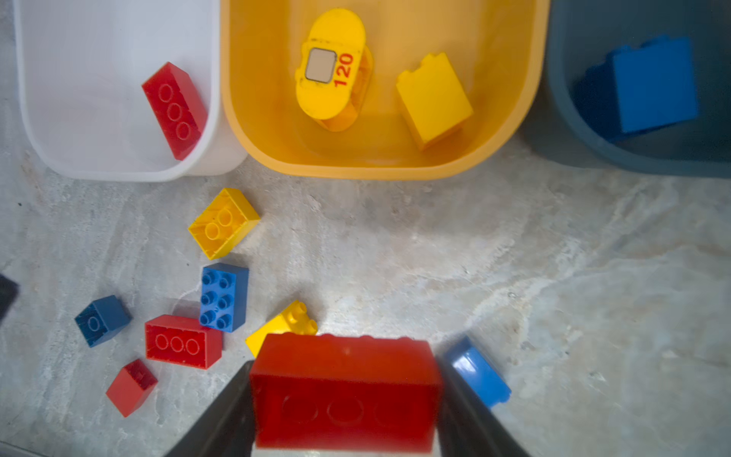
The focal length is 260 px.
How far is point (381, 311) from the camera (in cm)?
20.4
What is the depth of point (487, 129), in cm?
13.3
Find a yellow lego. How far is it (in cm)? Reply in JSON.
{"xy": [229, 218], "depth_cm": 20.9}
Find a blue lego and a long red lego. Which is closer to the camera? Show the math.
Blue lego: at (102, 318), depth ≈ 23.9 cm
Long red lego: at (346, 394), depth ≈ 7.9 cm
Comparison: 7.9 < 23.9
Closer to the camera: long red lego
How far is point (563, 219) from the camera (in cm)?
17.3
